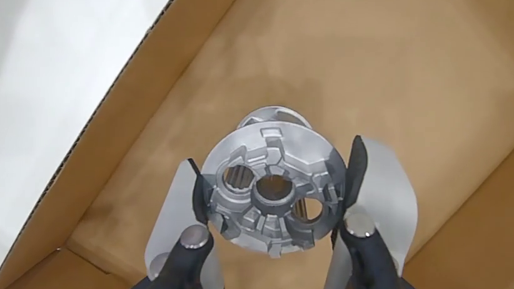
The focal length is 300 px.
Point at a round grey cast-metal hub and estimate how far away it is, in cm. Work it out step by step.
Location: (274, 175)
Endpoints: (225, 137), (323, 236)
Size in the image = √((323 − 225)² + (236 − 137)²) = 139 px
True size ≈ 5.2 cm
Distance from the camera = focal length × true size / size in the image = 300 × 5.2 / 139 = 11.2 cm
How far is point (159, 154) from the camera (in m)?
0.186
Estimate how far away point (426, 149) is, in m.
0.199
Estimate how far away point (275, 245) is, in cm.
11.7
